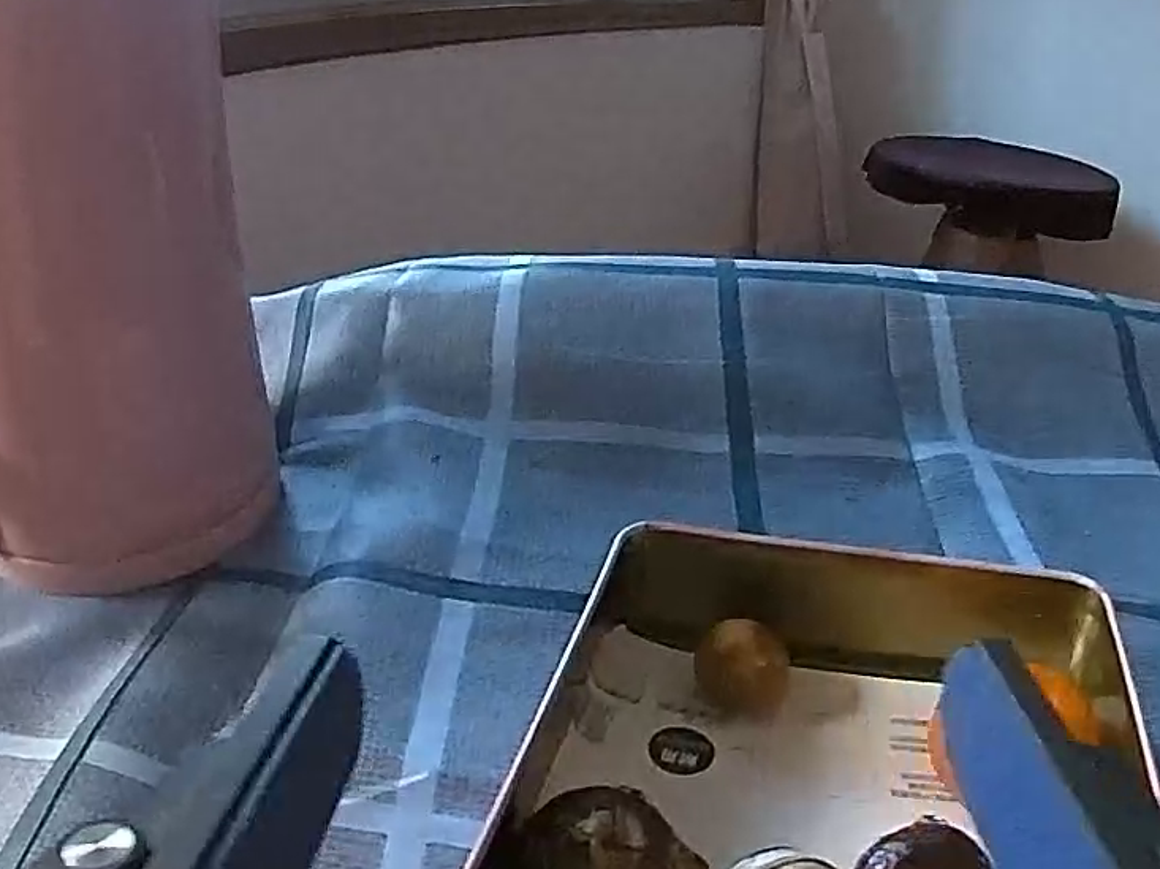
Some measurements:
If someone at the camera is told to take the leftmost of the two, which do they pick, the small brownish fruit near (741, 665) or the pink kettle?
The pink kettle

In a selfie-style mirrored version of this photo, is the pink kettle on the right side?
Yes

